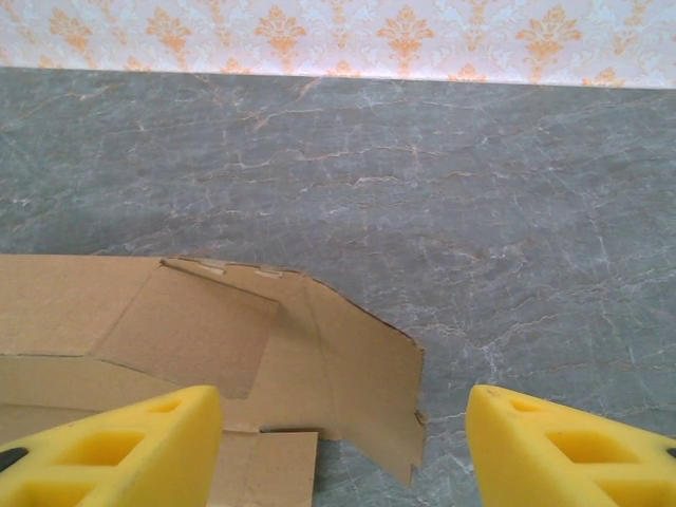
[request] need distance the spot at pixel (180, 68) to the spot at pixel (608, 78)
I need it in cm. Number only.
[reply] 50.5
[request] Please tell me the depth of the spot at pixel (59, 321) as seen from the camera. I need it in cm. Number only.
[reply] 14.3
[request] Tell me how far into the scene the spot at pixel (16, 155) sits, measured from the camera. I need it in cm. Number only.
[reply] 45.5
[request] How far is the spot at pixel (632, 467) from where the picture was taken? I need it in cm. Number only.
[reply] 5.9
[request] The spot at pixel (632, 467) is how far from the spot at pixel (16, 155)? I need it in cm. Number only.
[reply] 58.2
[request] From this vantage point, how far off is the spot at pixel (210, 367)? I need it in cm. Number only.
[reply] 14.4
[request] Range to the spot at pixel (180, 68)? I need it in cm. Number only.
[reply] 53.2
[request] Which one is more in the foreground, the spot at pixel (608, 78) or the spot at pixel (280, 415)?
[reply] spot at pixel (280, 415)
